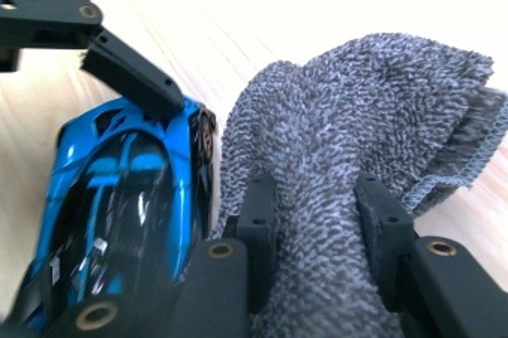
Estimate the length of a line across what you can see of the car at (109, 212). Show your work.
True size ≈ 6.8 cm
Opposite edges: (46, 195), (202, 238)
Size in pixels = √((202 − 46)² + (238 − 195)²) = 162 px
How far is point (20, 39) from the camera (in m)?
0.11
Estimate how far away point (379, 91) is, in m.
0.10
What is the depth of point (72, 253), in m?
0.11
